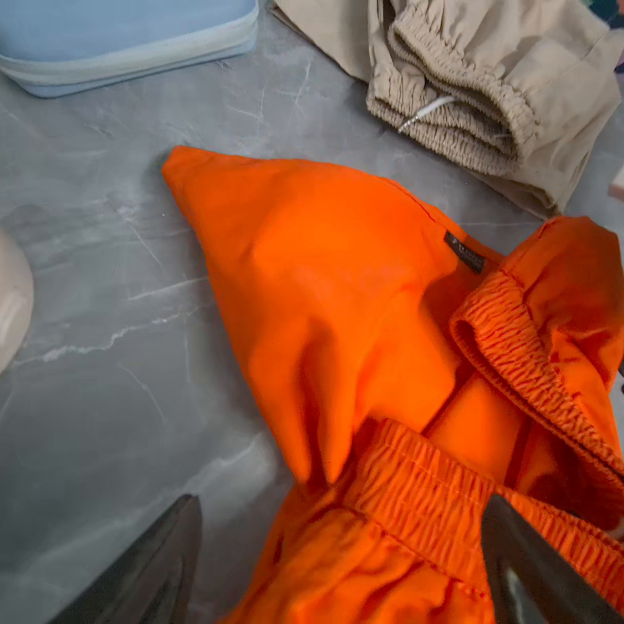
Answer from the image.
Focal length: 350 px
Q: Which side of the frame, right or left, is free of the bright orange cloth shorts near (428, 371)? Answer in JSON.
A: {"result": "left"}
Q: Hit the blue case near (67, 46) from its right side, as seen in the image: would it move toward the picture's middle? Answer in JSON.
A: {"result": "no"}
